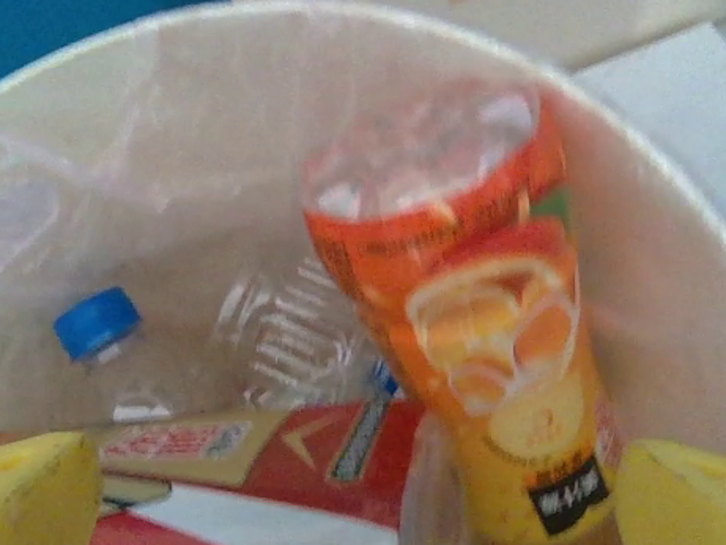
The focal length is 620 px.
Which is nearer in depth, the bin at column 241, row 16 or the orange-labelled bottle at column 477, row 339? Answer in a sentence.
Comparing how far the bin at column 241, row 16 and the orange-labelled bottle at column 477, row 339 are from the camera, the nearer is the orange-labelled bottle.
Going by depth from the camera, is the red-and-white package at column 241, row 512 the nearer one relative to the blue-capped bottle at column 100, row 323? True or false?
true
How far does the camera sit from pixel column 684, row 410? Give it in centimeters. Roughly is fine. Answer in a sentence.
The estimated depth of pixel column 684, row 410 from the camera is 14 centimeters.
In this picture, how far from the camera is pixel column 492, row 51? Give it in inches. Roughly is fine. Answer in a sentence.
From where the picture was taken, pixel column 492, row 51 is about 6 inches away.
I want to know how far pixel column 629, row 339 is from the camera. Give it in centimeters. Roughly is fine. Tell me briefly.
Pixel column 629, row 339 sits 15 centimeters from the camera.
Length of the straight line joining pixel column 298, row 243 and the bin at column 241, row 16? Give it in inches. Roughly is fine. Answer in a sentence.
Pixel column 298, row 243 and the bin at column 241, row 16 are 4 inches apart.
